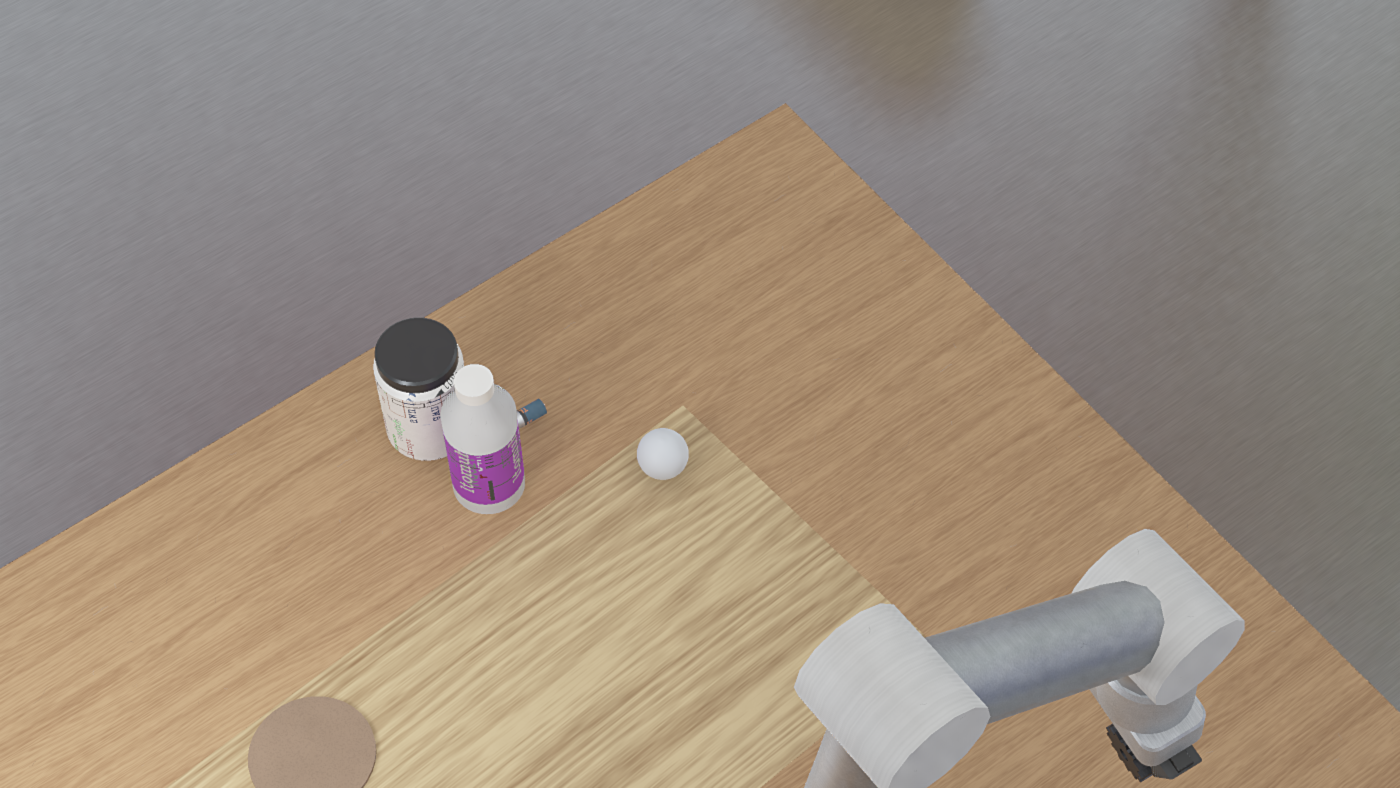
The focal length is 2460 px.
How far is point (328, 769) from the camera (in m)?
1.87
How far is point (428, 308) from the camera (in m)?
3.12
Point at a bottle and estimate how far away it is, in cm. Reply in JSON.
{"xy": [482, 442], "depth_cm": 190.5}
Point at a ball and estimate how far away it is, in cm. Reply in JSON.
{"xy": [662, 454], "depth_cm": 197.8}
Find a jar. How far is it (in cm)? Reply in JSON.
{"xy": [416, 384], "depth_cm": 192.8}
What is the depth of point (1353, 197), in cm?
321.1
